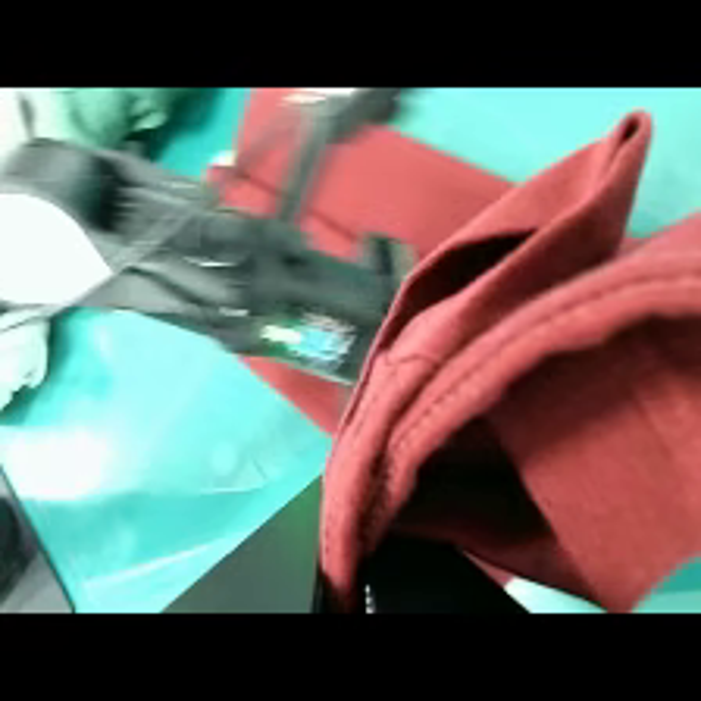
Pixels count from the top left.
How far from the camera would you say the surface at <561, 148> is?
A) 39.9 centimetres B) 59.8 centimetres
A)
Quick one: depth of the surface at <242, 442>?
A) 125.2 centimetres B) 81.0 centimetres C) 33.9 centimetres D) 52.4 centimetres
D)
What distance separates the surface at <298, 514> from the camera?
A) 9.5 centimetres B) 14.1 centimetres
B)
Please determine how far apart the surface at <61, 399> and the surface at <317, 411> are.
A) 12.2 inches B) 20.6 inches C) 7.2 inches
A)
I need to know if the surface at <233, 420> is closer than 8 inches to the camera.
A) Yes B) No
B)
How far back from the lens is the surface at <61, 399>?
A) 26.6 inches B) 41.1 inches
A)
